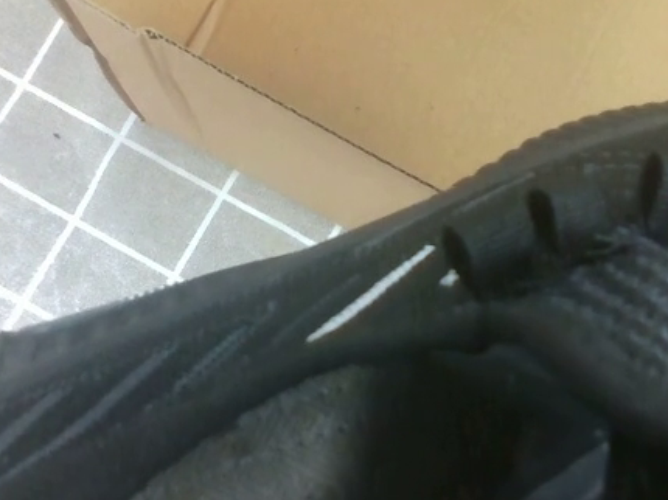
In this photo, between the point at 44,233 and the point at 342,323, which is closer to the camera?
the point at 342,323

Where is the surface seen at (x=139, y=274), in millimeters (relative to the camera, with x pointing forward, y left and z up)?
(380, 79, -10)

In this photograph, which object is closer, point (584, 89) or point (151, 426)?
point (151, 426)

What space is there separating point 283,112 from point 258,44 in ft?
0.46

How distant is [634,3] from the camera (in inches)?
15.53

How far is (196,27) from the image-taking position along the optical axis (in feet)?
1.27

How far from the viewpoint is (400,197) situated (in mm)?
280

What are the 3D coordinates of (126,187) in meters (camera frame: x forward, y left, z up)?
(0.386, 0.085, 0.026)

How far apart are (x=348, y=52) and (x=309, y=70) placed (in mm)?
18

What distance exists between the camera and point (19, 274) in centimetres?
38.0

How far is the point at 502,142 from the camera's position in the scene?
38.4 centimetres

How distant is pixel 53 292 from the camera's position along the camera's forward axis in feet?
1.24

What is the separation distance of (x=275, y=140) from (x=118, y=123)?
118 millimetres

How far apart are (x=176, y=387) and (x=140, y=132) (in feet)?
0.98

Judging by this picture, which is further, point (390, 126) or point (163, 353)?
point (390, 126)

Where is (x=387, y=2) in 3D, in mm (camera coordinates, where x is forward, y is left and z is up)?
(396, -22, 103)

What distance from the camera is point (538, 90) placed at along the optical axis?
0.39 meters

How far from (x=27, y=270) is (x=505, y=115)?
0.673 ft

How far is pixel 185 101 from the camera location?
31.0cm

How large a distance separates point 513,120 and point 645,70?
0.189 ft

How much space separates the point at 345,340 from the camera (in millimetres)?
106
